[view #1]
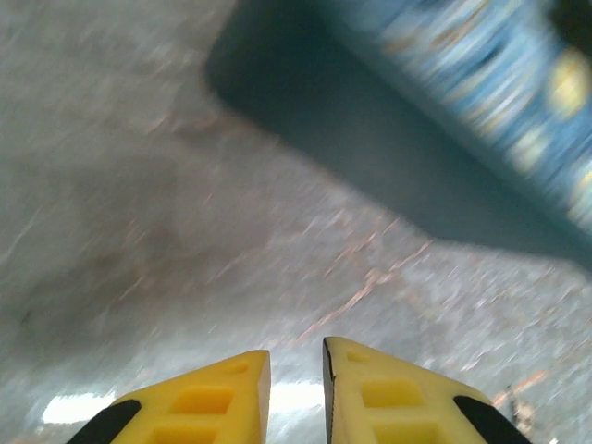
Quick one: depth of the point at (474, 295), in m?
Approx. 0.172m.

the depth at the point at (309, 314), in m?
Approx. 0.137m.

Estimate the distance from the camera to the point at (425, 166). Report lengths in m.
Approx. 0.153m.

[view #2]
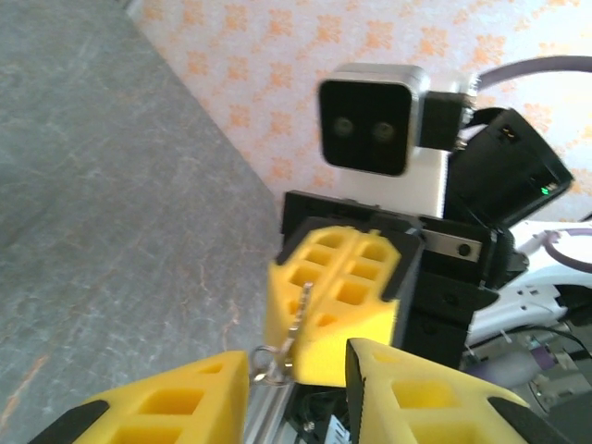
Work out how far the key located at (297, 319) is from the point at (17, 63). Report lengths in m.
Approx. 0.523m.

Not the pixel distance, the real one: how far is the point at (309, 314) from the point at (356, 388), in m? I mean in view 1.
Approx. 0.069m.

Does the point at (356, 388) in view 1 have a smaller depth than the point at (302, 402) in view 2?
Yes.

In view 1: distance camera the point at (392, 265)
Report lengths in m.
Approx. 0.151m.

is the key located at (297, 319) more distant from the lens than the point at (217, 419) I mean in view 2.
Yes.

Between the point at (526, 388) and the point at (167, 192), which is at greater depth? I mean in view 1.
The point at (526, 388).

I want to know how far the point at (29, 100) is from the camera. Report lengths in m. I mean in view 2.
Approx. 0.426m.

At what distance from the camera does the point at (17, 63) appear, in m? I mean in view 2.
Approx. 0.443m.

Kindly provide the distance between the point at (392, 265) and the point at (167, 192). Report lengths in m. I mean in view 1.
Approx. 0.093m.

